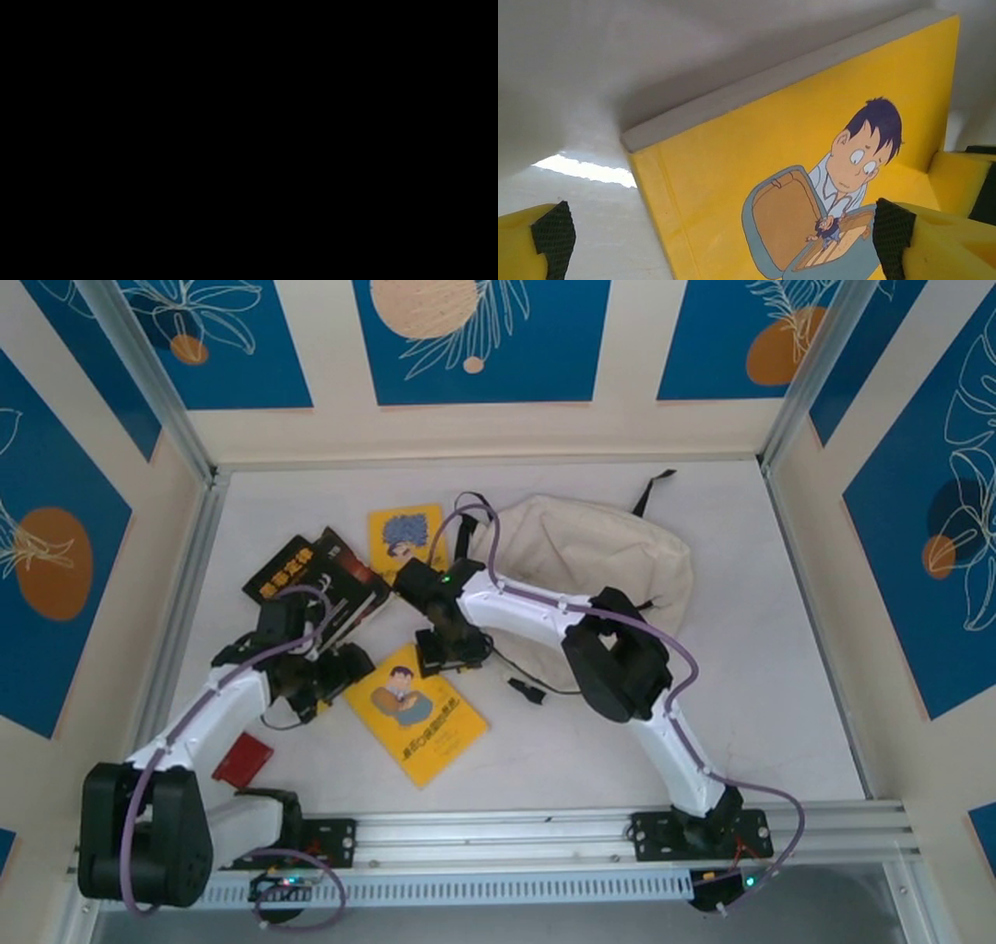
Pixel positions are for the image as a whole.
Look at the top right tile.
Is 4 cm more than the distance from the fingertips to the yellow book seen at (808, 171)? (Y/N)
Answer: N
